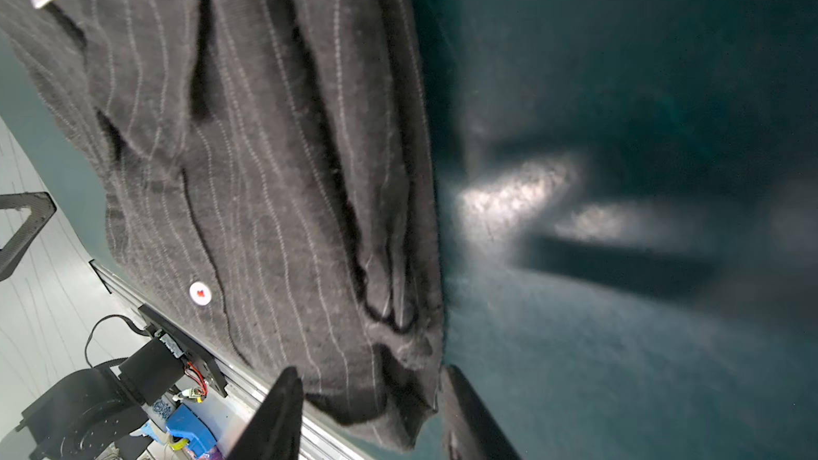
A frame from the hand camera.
How far are you from the cloth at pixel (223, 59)? Measure from the fingertips. Reply in plain English.
Around 8.8 cm to the cloth.
